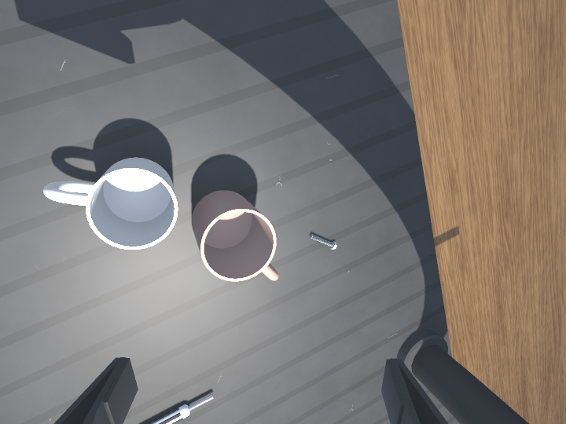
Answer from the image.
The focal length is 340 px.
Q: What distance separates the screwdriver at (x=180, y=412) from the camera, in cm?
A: 42.6 cm
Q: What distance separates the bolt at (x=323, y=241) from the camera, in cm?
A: 43.9 cm
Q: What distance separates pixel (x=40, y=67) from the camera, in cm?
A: 30.1 cm
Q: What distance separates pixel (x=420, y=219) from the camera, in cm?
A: 49.4 cm
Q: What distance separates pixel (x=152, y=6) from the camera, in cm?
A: 31.8 cm
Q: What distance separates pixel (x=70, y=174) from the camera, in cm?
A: 33.0 cm
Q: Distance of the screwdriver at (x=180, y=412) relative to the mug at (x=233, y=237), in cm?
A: 23.4 cm
